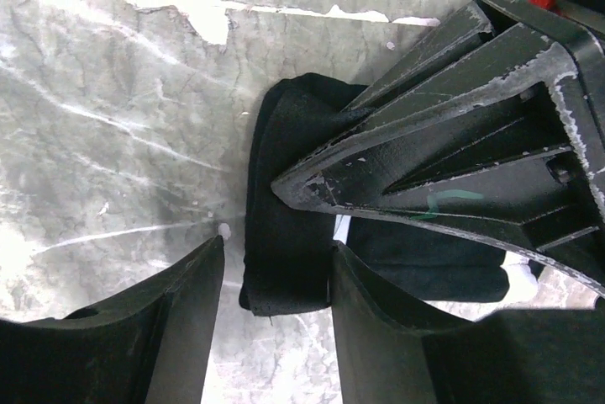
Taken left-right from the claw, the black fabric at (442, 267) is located 7.8 centimeters right.
